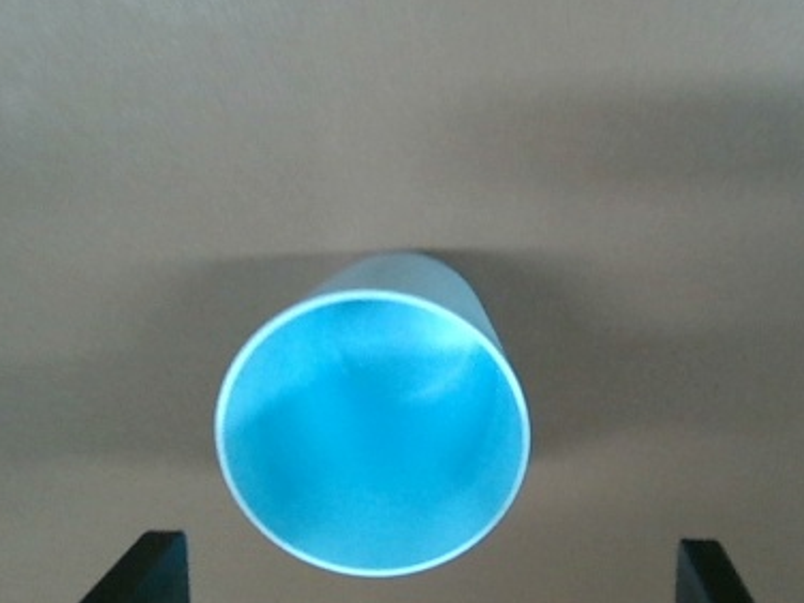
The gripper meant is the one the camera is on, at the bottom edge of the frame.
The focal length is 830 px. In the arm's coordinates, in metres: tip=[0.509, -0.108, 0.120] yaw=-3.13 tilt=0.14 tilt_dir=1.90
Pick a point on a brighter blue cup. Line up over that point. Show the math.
Brighter blue cup: at (373, 422)
Where the gripper would land: (438, 373)
Offset right in the picture ≈ -0.022 m
Offset up in the picture ≈ -0.014 m
Picture right, in the arm's axes = (cos(yaw), sin(yaw)) = (cos(-3.13), sin(-3.13)) = (-1.000, -0.012)
Picture up, in the arm's axes = (-sin(yaw), cos(yaw)) = (0.012, -1.000)
Move = offset right · picture right + offset up · picture up = -0.022 · (-1.000, -0.012) + (-0.014) · (0.012, -1.000) = (0.022, 0.014) m
Goal = tip + move = (0.509, -0.108) + (0.022, 0.014) = (0.531, -0.094) m
Length of the move = √(0.022² + 0.014²) = 0.026 m
Lined up to begin with (within 0.02 m)? 0.026 ≥ 0.02, so no
